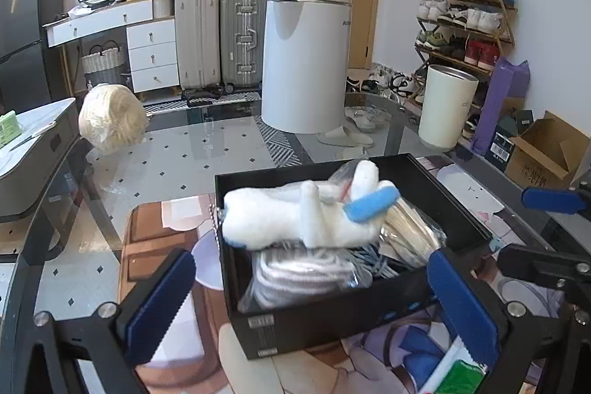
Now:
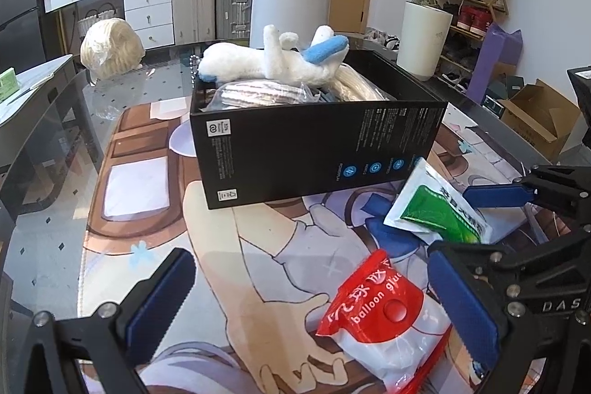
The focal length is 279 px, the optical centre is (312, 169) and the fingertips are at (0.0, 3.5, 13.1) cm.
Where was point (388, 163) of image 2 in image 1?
[427, 299]
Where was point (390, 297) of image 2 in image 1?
out of view
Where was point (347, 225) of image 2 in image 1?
[386, 367]
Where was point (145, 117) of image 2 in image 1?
[157, 224]
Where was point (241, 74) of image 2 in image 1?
[276, 240]
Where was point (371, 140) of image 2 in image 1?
[414, 292]
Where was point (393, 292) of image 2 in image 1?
out of view
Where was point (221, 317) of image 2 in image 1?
out of view
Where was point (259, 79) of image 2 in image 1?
[299, 254]
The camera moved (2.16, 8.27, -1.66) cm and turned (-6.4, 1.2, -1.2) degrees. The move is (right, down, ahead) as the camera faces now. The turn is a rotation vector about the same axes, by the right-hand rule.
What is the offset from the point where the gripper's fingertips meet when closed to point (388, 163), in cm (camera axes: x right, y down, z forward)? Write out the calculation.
In image 1: (427, 299)
Lens distortion: too large to triangulate
Depth ≈ 20.9 cm
Right of the camera ≈ 5.9 cm
Down from the camera ≈ -0.4 cm
From the fingertips = (right, down, depth) - fingertips = (5.9, -0.4, 20.9) - (0.0, 3.5, 13.1) = (5.9, -3.9, 7.8) cm
Between the fingers? no
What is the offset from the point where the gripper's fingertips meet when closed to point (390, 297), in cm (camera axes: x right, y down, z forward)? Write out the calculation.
In image 1: out of view, so can't triangulate
Depth ≈ 12.2 cm
Right of the camera ≈ 3.8 cm
Down from the camera ≈ 6.2 cm
From the fingertips = (right, down, depth) - fingertips = (3.8, 6.2, 12.2) - (0.0, 3.5, 13.1) = (3.8, 2.7, -0.9) cm
Between the fingers? no
